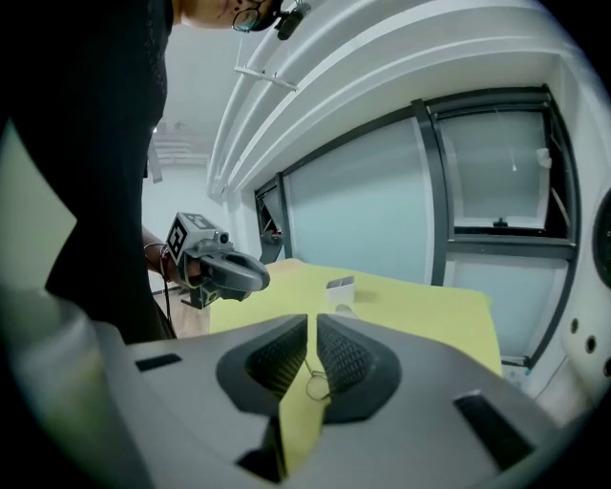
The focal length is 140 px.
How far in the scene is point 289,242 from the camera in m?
1.913

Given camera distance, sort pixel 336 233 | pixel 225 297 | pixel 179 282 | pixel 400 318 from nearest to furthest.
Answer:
pixel 179 282 → pixel 225 297 → pixel 400 318 → pixel 336 233

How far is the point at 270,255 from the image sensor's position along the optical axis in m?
1.620

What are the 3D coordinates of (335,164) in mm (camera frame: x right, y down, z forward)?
(245, -689, 1191)

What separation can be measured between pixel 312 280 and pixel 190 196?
3.251m

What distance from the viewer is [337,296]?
533 mm

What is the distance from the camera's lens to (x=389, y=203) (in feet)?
2.995

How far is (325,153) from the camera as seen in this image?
4.018 feet

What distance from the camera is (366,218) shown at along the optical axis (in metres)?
1.080

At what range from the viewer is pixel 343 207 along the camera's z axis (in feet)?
4.043

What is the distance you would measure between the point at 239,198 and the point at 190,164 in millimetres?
1594

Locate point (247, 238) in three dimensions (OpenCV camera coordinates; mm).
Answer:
(-1063, -56, 2412)

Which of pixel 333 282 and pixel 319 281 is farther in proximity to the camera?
pixel 319 281

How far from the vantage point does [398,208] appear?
2.864 feet

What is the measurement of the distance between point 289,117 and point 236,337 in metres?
1.425

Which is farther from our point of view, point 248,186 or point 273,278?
point 248,186

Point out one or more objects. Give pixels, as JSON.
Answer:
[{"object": "glasses", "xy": [316, 384]}]

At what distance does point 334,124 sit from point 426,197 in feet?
2.630
